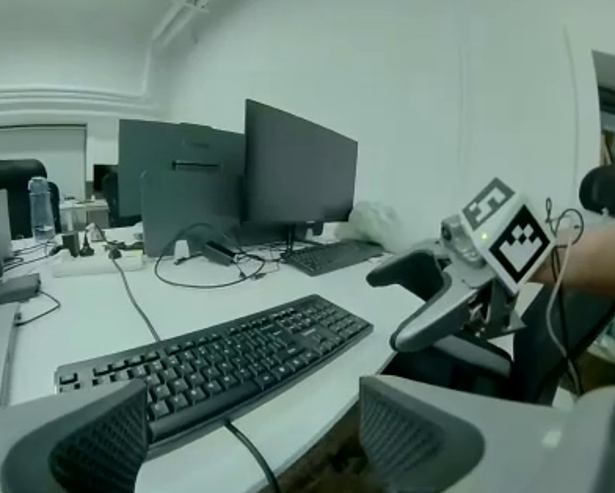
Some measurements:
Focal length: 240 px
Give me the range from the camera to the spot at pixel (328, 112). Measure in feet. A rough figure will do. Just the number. 5
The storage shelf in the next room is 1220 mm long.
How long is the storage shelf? The storage shelf is 1220 mm long.
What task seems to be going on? Possibly handling or moving a keyboard
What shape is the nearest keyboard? It is a long rectangle.
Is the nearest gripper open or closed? It is open.
